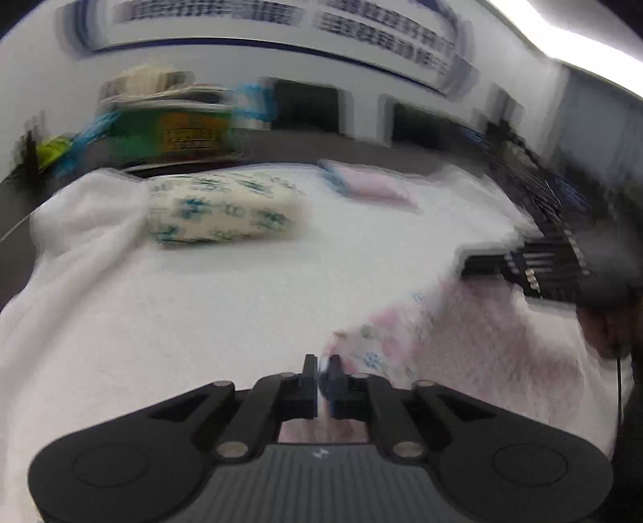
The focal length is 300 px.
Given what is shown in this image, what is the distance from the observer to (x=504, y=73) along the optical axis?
248.6 centimetres

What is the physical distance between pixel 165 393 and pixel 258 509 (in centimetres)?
18.0

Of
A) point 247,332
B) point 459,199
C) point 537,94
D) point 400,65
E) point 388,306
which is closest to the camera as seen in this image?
point 247,332

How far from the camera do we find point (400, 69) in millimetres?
2256

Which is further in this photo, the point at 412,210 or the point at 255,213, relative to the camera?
the point at 412,210

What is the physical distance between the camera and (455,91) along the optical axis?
8.388 ft

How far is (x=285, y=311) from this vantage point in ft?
0.899

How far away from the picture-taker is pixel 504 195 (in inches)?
28.11

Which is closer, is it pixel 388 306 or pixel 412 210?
pixel 388 306

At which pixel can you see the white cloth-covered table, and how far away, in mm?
[181,305], 250 mm

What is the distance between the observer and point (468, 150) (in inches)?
92.56

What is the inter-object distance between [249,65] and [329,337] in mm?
2494

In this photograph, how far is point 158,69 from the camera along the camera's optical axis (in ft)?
3.619

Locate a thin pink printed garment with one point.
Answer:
(482, 342)

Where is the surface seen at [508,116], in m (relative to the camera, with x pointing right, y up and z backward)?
(2.508, 2.348, -2.921)

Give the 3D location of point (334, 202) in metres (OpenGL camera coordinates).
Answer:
(0.022, 0.147, -0.484)

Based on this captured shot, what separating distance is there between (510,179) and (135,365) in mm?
1063

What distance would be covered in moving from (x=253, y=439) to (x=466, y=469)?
0.155ft

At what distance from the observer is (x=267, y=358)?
23.1 cm
